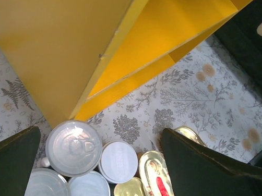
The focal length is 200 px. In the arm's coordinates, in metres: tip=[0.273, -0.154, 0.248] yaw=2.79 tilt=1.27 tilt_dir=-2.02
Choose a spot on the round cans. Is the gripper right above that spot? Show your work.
Round cans: at (73, 148)
Going straight down, the gripper lands at: (74, 152)
Gap right in the image ≈ -0.001 m
Gap up in the image ≈ 0.005 m
Image right, in the arm's axes = (cos(yaw), sin(yaw)) = (cos(2.79), sin(2.79)) = (-0.939, 0.344)
Image up, in the arm's axes = (-sin(yaw), cos(yaw)) = (-0.344, -0.939)
Move = gap right * image right + gap up * image up = -0.001 * (-0.939, 0.344) + 0.005 * (-0.344, -0.939) = (-0.001, -0.005) m
Target = tip + move = (0.273, -0.154) + (-0.001, -0.005) = (0.272, -0.159) m
Distance to move = sqrt((-0.001)^2 + (-0.005)^2) = 0.005 m
Lined up (within 0.02 m)? 0.005 < 0.02, so yes
